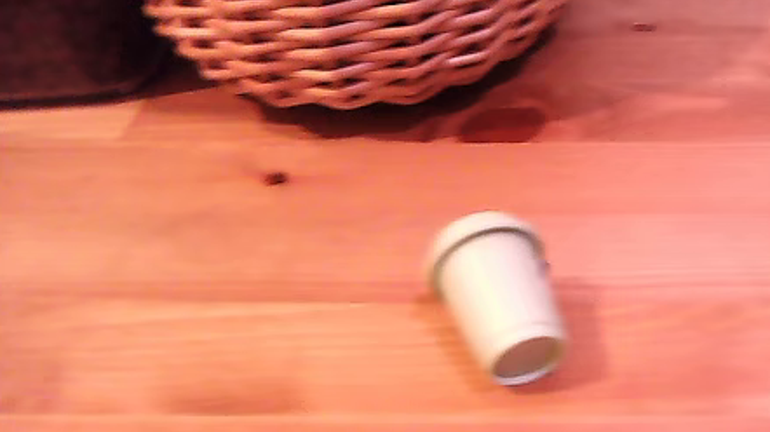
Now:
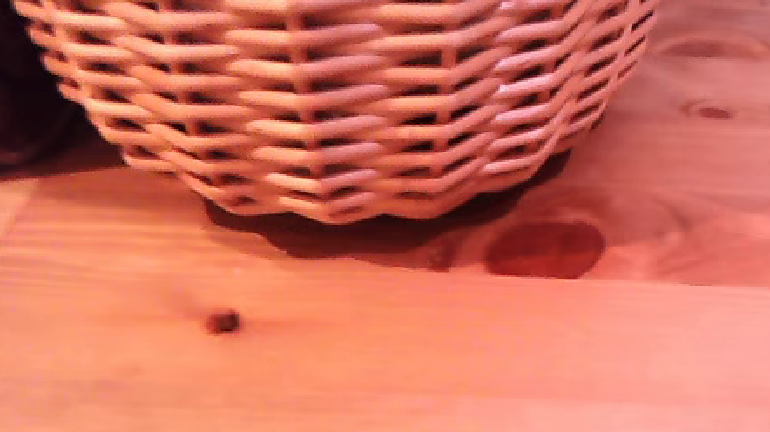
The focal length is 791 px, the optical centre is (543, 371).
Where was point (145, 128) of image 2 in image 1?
[214, 45]
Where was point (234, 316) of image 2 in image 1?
[282, 174]
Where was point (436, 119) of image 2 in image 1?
[407, 21]
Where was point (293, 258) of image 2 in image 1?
[322, 139]
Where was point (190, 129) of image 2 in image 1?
[244, 41]
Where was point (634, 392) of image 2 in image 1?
[558, 208]
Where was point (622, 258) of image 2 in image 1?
[559, 128]
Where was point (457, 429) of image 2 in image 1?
[432, 233]
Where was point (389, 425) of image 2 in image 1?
[386, 232]
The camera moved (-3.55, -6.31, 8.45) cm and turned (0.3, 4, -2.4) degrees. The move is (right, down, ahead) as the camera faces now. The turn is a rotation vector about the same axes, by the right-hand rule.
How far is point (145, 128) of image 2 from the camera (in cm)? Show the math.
Same point in image 1: (214, 45)
Lens distortion: small
Corrected for the turn = (214, 45) rotated by (-0.3, -4, 2.4) degrees = (163, 25)
Shift in y = 25 - 128 = -103 px
Pixels from centre = 25 - 371 = -346 px
Depth = (focal length × move down - pixels from centre × move ahead) / shift = (791 × (-6.31) - (-346) × 8.45) / (-103) = (-4991.21 - (-2923.7)) / (-103) = -2067.51 / (-103) = 20.1 cm
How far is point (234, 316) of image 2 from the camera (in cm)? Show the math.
Same point in image 1: (282, 174)
Lens distortion: small
Corrected for the turn = (282, 174) rotated by (-0.3, -4, 2.4) degrees = (228, 161)
Shift in y = 161 - 316 = -155 px
Pixels from centre = 161 - 371 = -210 px
Depth = (focal length × move down - pixels from centre × move ahead) / shift = (791 × (-6.31) - (-210) × 8.45) / (-155) = (-4991.21 - (-1774.5)) / (-155) = -3216.71 / (-155) = 20.8 cm
